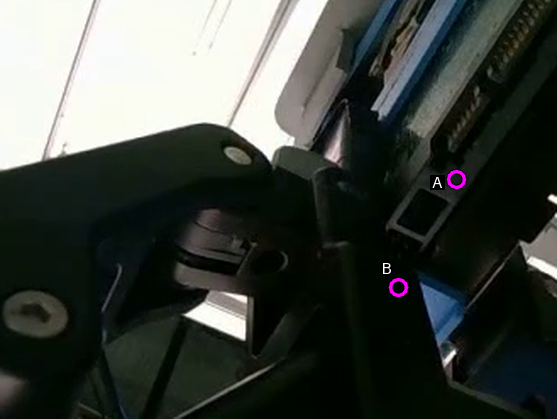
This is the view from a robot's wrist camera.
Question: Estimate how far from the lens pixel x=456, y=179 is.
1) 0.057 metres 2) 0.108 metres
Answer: 2

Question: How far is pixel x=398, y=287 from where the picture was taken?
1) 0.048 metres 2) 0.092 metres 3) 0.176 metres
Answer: 2

